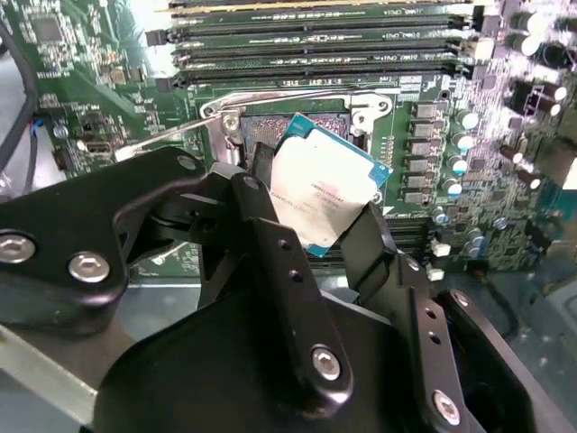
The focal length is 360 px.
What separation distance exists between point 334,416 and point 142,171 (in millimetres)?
73

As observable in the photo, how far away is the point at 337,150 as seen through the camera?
0.142 meters

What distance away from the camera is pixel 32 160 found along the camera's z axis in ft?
0.583

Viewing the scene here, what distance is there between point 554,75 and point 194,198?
0.629 ft

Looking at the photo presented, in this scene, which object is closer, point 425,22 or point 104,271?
point 104,271

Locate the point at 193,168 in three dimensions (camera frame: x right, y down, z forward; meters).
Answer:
(-0.028, -0.014, 0.107)

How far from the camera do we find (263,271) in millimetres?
80

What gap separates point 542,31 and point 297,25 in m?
0.114

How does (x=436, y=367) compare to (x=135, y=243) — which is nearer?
(x=436, y=367)

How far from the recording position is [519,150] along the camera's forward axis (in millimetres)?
198

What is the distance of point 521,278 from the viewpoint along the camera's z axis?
0.805 ft

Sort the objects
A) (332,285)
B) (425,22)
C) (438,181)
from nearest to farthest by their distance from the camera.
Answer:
(425,22)
(438,181)
(332,285)

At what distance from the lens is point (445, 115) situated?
0.193 m

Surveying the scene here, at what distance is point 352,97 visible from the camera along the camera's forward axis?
18.8 centimetres

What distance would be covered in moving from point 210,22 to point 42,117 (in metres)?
0.104

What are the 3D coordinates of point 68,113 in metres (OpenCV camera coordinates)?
(-0.124, -0.057, 0.199)

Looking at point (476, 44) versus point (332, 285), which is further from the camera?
point (332, 285)

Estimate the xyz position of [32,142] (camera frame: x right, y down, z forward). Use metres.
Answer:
(-0.130, -0.036, 0.180)

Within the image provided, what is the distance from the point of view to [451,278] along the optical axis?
0.816 ft

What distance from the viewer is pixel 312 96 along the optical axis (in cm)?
18.8

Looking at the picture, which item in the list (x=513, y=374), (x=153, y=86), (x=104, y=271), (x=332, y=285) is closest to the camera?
(x=104, y=271)

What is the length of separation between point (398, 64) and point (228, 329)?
16.1cm
